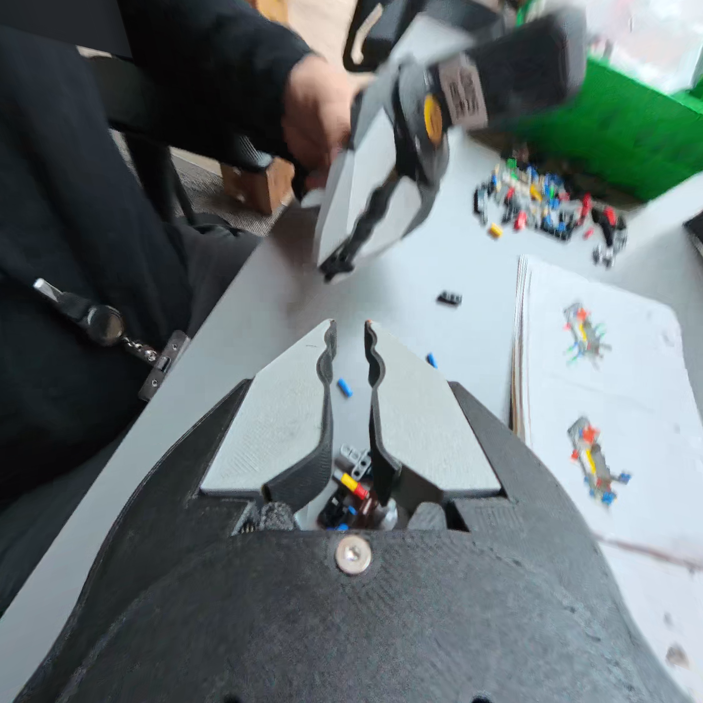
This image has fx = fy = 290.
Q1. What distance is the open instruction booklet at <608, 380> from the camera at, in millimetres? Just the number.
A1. 287

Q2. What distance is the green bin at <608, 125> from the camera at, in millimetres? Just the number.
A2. 354

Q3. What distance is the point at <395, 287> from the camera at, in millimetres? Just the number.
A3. 285

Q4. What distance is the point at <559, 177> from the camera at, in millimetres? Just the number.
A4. 386

